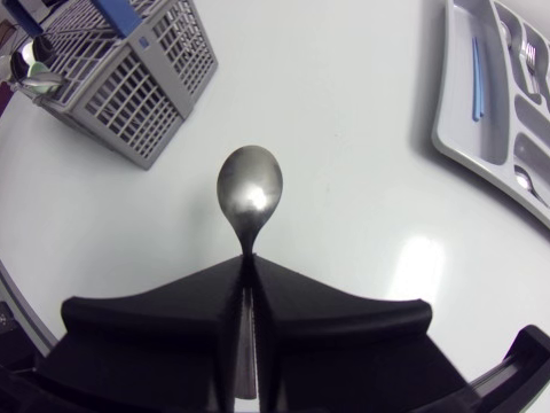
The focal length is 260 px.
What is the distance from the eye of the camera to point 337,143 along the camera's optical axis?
218 millimetres

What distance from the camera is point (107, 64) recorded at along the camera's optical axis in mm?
132

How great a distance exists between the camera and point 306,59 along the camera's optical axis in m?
0.247

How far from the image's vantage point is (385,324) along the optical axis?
41 mm

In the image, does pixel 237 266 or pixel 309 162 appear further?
pixel 309 162

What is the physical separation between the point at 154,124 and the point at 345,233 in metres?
0.188

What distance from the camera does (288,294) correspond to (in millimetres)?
62

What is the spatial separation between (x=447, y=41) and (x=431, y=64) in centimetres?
4.3

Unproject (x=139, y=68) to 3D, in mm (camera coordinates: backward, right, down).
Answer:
(-160, -102, -106)

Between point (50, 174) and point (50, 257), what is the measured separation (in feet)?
0.372

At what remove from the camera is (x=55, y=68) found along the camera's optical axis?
0.440 feet

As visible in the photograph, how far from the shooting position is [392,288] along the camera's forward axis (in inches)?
7.23

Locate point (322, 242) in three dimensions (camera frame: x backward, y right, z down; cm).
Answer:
(-19.9, 3.7, 2.8)

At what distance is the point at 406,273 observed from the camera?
0.185 meters

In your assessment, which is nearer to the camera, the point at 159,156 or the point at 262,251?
the point at 262,251

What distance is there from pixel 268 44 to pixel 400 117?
0.167 m

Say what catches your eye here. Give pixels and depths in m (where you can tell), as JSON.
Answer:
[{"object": "organizer", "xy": [519, 115]}, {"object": "basket", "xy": [125, 69], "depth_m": 0.148}]

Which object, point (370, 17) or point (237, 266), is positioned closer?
point (237, 266)
